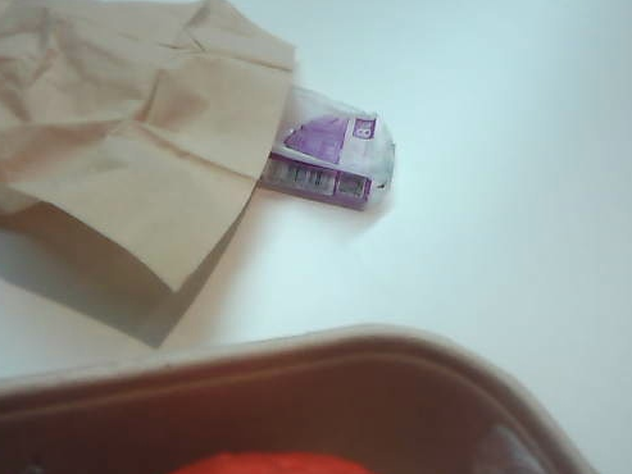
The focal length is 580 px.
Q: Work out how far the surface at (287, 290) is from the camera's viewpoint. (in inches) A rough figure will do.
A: Roughly 8 inches.
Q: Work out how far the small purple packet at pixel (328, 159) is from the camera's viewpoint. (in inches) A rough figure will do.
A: Roughly 10 inches.
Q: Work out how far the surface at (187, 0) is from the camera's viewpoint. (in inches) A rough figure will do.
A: Roughly 14 inches.
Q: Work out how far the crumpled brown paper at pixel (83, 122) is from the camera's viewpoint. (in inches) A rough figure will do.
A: Roughly 8 inches.
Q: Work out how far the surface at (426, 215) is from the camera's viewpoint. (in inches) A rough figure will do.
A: Roughly 10 inches.
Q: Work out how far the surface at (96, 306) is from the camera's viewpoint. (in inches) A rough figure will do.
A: Roughly 7 inches.
